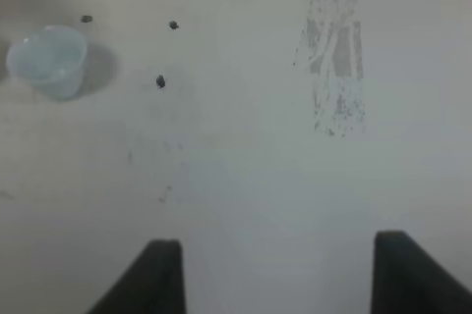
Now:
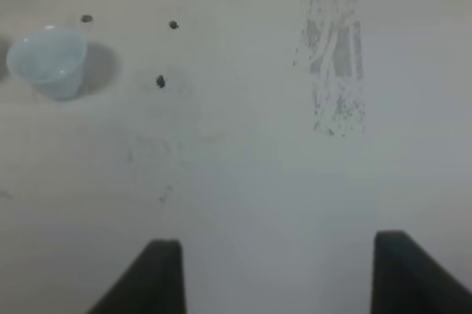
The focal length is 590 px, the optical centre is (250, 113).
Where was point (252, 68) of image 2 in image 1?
[251, 68]
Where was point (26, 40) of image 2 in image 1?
[25, 40]
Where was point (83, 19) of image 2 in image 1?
[82, 19]
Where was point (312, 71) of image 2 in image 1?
[312, 71]
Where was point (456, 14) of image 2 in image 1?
[456, 14]
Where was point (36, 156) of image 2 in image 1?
[36, 156]
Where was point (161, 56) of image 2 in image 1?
[161, 56]
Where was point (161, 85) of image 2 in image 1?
[161, 85]
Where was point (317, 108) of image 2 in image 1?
[316, 108]
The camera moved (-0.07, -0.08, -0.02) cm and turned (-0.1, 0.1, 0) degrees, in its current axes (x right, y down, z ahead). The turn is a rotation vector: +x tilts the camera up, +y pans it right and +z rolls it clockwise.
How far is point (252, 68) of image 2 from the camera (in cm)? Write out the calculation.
Match in image 1: (251, 68)
Lens distortion: small
Corrected for the turn = (251, 68) rotated by (0.1, -0.1, 0) degrees = (250, 67)
Parallax in x = 250 - 252 = -2 px, too small to triangulate
Depth by eye ~ 48.8 cm
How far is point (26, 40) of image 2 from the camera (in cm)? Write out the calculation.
Match in image 1: (25, 40)
Lens distortion: small
Corrected for the turn = (25, 40) rotated by (0.1, -0.1, 0) degrees = (24, 39)
Parallax in x = 24 - 26 = -2 px, too small to triangulate
Depth by eye ~ 45.3 cm
